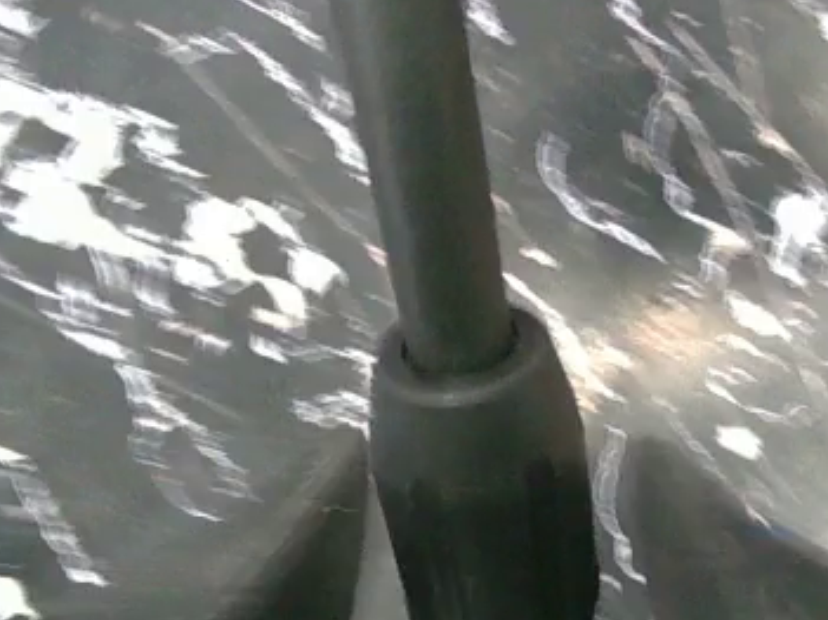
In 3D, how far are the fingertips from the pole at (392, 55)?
Around 8.3 centimeters, I'd say.
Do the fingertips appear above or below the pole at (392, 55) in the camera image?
The fingertips appear below the pole at (392, 55) in the camera image.
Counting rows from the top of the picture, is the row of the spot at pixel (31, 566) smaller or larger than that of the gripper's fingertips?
The row number is larger for the spot at pixel (31, 566).
